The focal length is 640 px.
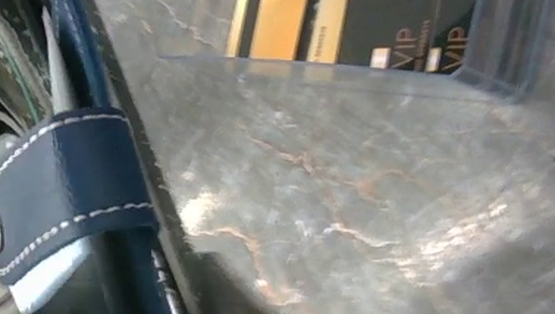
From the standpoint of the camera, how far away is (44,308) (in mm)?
98

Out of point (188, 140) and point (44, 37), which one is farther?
point (188, 140)

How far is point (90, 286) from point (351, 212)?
0.267 meters

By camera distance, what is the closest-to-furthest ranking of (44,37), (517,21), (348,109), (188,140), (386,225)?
(44,37)
(517,21)
(386,225)
(348,109)
(188,140)

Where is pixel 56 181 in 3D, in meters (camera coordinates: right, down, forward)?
(-0.040, 0.004, 0.110)

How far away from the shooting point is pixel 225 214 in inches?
16.74

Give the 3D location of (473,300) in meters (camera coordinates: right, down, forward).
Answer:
(0.089, 0.067, 0.315)

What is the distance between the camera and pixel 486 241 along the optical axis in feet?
1.034

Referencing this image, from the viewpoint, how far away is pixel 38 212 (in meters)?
0.110

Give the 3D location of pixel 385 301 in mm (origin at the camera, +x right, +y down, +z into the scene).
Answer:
(54, 76, 343)

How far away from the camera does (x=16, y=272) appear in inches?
4.33

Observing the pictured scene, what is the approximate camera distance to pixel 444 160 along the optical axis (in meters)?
0.334

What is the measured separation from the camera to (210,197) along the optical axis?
0.435m

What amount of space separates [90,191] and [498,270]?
244mm

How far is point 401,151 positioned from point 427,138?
0.015m

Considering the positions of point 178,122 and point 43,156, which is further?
point 178,122

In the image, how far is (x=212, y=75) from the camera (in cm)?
45.1

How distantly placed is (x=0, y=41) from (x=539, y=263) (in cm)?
24.6

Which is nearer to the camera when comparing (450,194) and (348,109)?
(450,194)

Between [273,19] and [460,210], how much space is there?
164 millimetres

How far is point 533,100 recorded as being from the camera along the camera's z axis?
0.312 metres

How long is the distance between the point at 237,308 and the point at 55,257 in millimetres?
34

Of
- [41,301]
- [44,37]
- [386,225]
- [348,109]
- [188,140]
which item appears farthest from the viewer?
[188,140]
